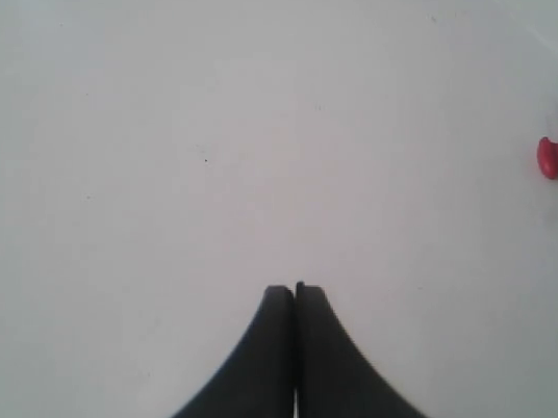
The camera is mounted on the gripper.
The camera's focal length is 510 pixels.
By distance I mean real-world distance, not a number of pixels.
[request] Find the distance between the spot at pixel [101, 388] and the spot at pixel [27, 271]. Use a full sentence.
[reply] The vector from the spot at pixel [101, 388] to the spot at pixel [27, 271] has a length of 9.3 cm.
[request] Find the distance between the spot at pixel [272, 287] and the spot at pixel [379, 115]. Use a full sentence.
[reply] The vector from the spot at pixel [272, 287] to the spot at pixel [379, 115] has a length of 14.4 cm.
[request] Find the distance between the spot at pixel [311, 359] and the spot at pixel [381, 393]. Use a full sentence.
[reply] The vector from the spot at pixel [311, 359] to the spot at pixel [381, 393] has a length of 1.4 cm.
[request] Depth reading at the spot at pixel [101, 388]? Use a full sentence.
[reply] Looking through the camera, the spot at pixel [101, 388] is about 27.9 cm away.
